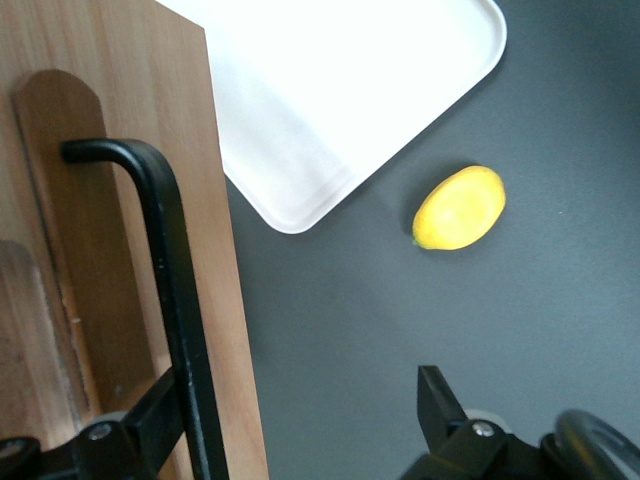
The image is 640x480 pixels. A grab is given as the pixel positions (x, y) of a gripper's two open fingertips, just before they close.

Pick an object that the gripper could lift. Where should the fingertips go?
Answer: [[424, 179], [485, 239]]

